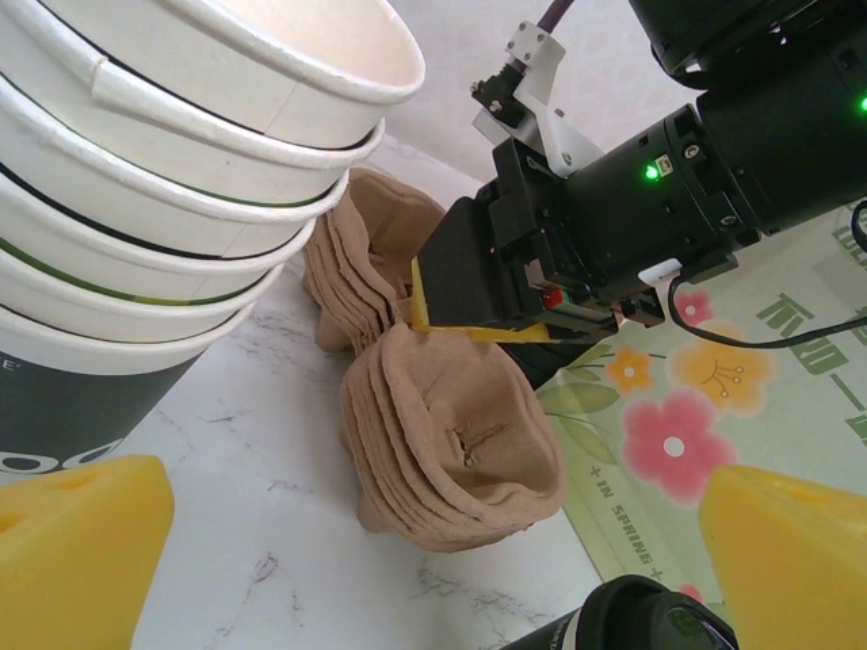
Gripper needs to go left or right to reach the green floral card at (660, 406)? right
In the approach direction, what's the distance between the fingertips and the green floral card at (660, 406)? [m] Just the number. 0.192
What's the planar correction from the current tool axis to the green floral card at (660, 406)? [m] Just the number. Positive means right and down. [0.136, 0.133]
